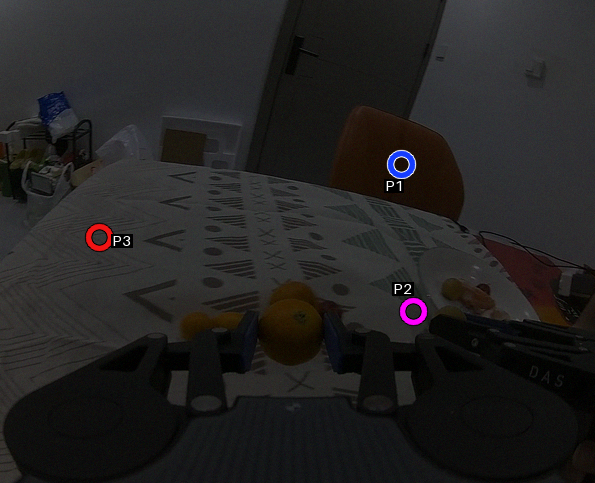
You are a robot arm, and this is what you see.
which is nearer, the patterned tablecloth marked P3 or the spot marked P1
patterned tablecloth marked P3
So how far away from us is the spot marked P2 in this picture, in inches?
11.4
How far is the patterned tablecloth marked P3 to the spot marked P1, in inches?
30.7
